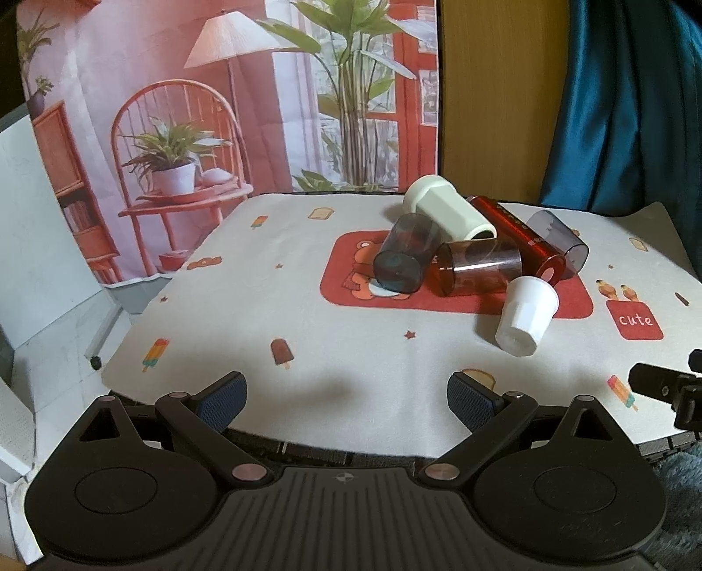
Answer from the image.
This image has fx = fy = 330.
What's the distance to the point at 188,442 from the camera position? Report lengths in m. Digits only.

0.068

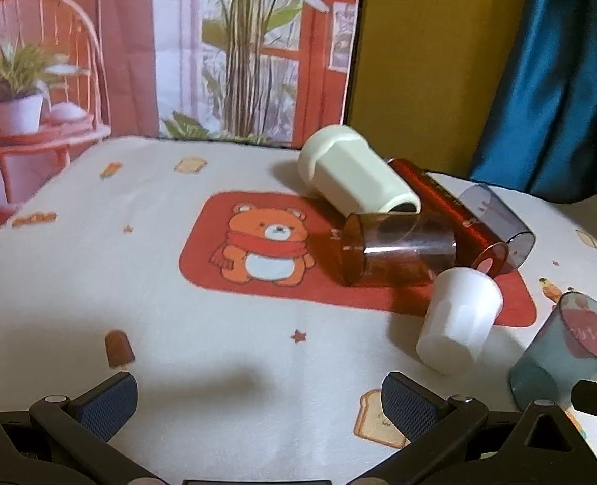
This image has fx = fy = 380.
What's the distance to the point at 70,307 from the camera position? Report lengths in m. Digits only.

0.281

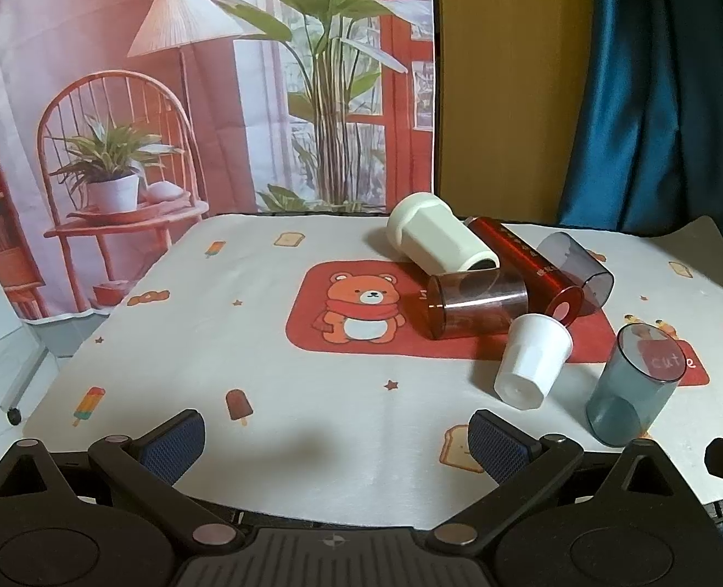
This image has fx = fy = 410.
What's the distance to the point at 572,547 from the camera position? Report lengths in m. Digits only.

0.051

